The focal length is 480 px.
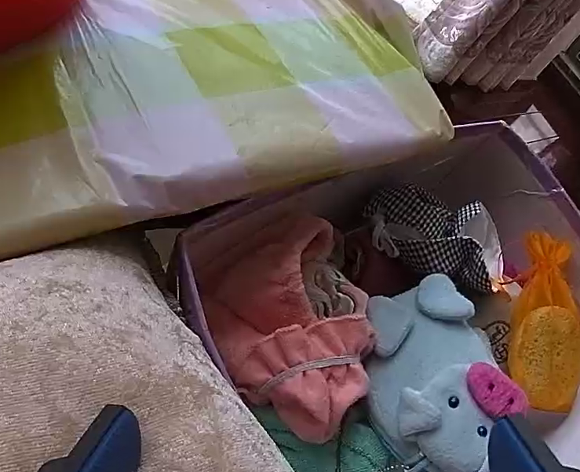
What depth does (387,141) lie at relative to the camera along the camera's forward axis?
0.257 meters

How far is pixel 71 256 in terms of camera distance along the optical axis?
0.547ft

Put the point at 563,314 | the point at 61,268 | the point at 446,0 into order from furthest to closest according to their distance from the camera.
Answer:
the point at 446,0, the point at 563,314, the point at 61,268

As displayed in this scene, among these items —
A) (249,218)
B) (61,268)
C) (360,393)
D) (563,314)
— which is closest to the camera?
(61,268)

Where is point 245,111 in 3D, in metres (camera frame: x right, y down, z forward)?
(-0.022, -0.061, 0.229)

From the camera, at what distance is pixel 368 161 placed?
0.252 metres

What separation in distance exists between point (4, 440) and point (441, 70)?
53.76 inches

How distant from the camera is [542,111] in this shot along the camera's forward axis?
171.4 centimetres

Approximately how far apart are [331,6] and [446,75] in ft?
3.597

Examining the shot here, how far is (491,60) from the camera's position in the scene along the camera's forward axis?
1269mm

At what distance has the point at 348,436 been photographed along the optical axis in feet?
0.774

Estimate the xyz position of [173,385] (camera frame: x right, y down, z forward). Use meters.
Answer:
(-0.033, 0.041, 0.127)

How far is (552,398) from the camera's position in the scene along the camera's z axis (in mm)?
314

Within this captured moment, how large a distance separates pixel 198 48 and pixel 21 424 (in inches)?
8.17

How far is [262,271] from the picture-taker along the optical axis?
9.79 inches

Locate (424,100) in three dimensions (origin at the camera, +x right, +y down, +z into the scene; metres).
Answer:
(0.082, -0.086, 0.286)

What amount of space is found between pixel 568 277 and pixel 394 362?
0.227 metres

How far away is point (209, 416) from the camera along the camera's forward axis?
126 mm

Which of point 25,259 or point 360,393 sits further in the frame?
point 360,393

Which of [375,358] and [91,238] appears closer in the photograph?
[91,238]

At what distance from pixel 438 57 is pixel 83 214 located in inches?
49.68

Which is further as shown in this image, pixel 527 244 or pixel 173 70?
pixel 527 244

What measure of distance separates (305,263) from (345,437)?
0.321ft
